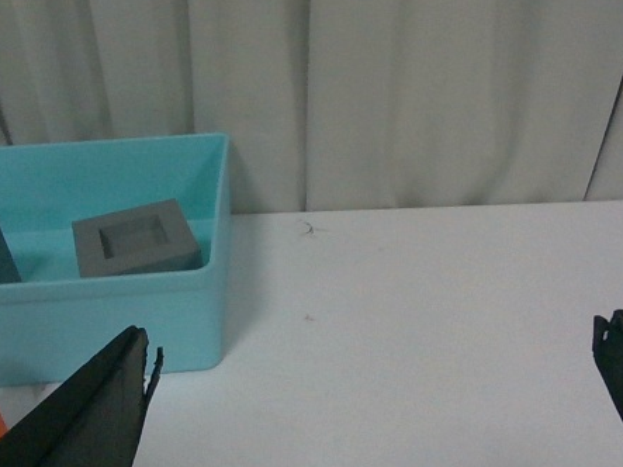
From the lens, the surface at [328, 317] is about 19 inches away.
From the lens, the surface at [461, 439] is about 15 inches away.
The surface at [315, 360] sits 18 inches from the camera.
